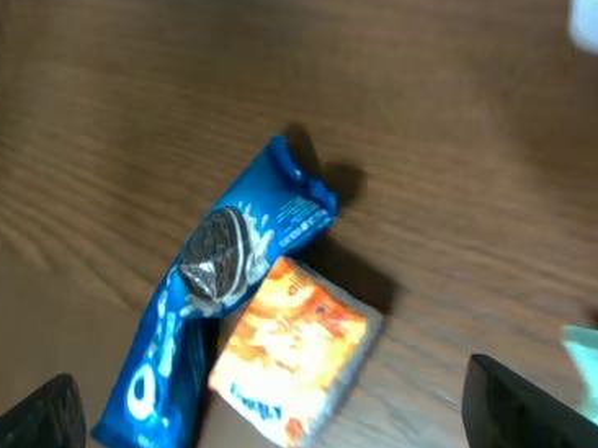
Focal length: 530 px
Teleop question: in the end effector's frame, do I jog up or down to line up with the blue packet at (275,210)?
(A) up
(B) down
(B) down
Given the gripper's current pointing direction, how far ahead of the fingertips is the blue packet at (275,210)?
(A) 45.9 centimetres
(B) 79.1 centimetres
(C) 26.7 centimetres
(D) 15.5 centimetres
(D) 15.5 centimetres
